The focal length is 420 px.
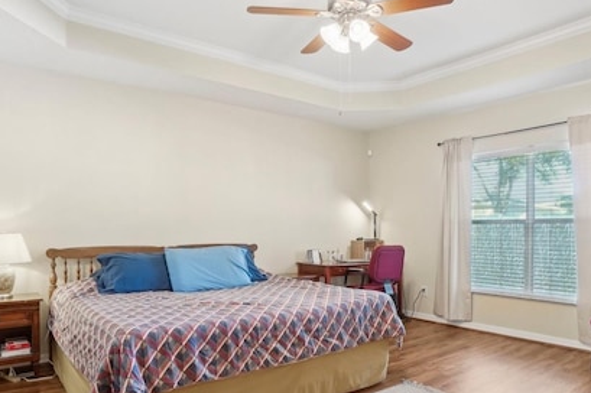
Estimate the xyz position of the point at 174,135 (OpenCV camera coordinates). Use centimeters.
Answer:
(-122, -60, 449)

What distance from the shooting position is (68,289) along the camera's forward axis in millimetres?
3419

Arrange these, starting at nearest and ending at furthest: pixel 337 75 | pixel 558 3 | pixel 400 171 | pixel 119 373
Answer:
1. pixel 119 373
2. pixel 558 3
3. pixel 337 75
4. pixel 400 171

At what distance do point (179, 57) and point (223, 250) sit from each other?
176cm

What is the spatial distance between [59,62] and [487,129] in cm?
420

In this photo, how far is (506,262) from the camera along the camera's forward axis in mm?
4511

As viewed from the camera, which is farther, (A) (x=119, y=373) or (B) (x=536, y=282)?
(B) (x=536, y=282)

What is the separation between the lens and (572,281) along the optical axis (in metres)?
3.94

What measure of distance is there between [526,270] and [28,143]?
489 cm

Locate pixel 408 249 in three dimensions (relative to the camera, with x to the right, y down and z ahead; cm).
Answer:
(149, 71, 547)

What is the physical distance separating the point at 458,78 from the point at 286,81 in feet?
5.83

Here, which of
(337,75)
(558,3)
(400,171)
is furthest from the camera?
(400,171)

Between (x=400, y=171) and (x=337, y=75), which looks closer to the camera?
(x=337, y=75)

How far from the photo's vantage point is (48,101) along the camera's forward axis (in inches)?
153

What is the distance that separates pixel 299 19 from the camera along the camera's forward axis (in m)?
3.51

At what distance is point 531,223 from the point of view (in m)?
4.34

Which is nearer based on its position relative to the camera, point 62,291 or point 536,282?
point 62,291

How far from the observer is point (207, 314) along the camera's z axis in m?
2.52

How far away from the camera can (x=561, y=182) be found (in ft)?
13.5

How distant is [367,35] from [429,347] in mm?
2887

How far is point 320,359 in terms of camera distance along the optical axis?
8.93 feet

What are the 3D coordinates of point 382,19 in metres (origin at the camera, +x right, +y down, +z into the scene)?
(0.70, -1.40, 3.50)

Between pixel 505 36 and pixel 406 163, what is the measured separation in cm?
210
